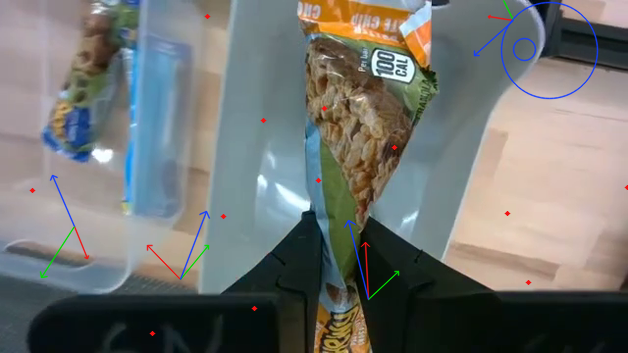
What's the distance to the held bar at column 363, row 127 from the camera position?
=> ~80 mm
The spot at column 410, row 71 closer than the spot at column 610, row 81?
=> yes
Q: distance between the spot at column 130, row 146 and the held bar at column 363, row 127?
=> ~201 mm
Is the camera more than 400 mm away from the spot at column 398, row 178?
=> no
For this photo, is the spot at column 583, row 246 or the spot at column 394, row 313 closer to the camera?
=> the spot at column 394, row 313
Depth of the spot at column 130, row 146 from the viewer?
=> ~223 mm
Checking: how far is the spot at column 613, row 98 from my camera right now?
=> ~209 mm
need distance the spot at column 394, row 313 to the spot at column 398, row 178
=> ~171 mm
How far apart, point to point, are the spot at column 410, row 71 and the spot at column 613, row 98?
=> ~218 mm
